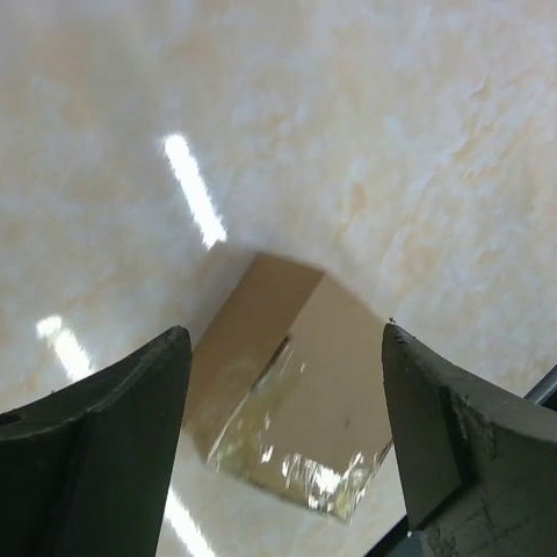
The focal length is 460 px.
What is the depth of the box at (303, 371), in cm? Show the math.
True size ≈ 10.2 cm
Endpoints: (254, 484), (341, 286)
Size in pixels = √((341 - 254)² + (484 - 286)²) = 216 px
Depth = focal length · true size / size in pixels = 460 · 10.2 / 216 = 21.7 cm
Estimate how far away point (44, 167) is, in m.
0.195
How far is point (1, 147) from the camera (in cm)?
18.5
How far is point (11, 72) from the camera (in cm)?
18.2
